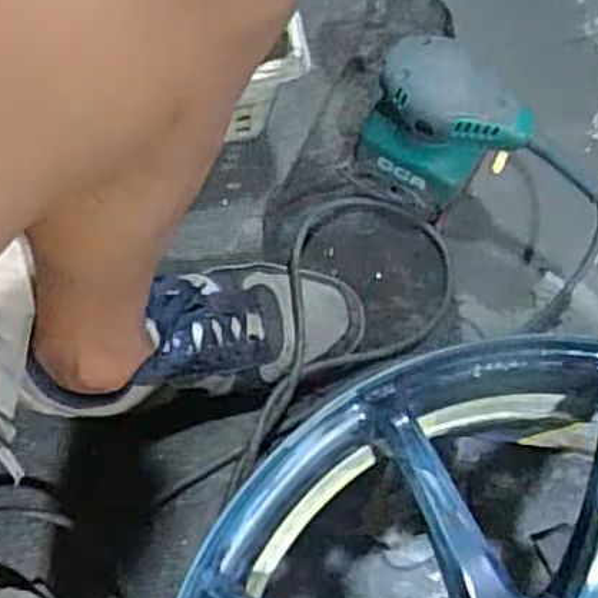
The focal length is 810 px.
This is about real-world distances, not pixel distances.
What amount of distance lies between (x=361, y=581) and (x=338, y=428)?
0.21 metres

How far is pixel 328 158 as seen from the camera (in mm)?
696

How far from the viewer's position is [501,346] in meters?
0.45

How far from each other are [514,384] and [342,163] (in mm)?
293

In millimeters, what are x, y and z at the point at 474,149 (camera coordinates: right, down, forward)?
(133, -113, 615)

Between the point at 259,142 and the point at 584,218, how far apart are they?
284mm

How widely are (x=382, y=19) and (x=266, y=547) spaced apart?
496mm

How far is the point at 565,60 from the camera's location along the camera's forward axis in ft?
2.43

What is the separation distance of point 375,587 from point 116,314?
28.3 cm

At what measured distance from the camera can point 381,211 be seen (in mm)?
683

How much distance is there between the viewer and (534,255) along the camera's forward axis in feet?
2.27

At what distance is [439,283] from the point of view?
0.67m

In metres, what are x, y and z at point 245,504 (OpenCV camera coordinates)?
(-0.028, 0.106, 0.421)

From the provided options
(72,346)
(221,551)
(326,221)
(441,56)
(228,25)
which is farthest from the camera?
(326,221)

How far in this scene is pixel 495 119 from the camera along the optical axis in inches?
22.88

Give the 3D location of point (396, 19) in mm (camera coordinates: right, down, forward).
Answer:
(89, -255, 737)

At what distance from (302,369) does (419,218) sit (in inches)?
6.72

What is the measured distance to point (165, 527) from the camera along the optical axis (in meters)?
0.60

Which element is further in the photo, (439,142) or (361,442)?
(439,142)

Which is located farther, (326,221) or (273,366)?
(326,221)

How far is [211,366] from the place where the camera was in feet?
1.90

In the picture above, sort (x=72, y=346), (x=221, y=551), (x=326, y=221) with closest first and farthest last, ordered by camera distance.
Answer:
(x=221, y=551) → (x=72, y=346) → (x=326, y=221)
